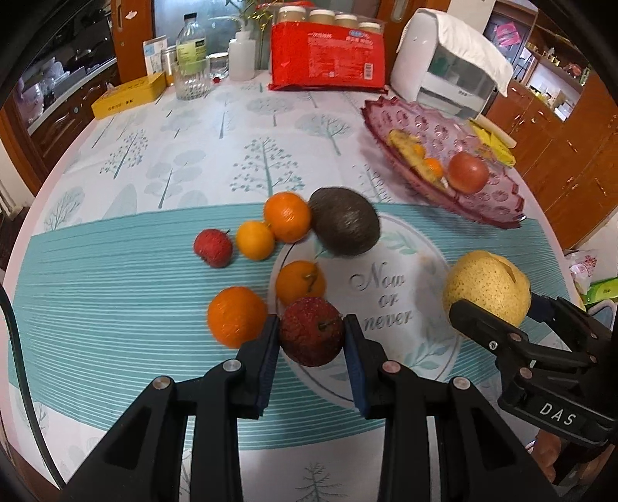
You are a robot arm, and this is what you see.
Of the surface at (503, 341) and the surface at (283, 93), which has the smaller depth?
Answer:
surface at (503, 341)
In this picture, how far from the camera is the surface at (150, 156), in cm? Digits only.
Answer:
26.2
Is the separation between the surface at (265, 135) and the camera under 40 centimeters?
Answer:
Yes
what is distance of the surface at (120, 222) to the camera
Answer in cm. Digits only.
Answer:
20.6
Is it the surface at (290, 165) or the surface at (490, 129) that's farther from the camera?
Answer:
surface at (490, 129)
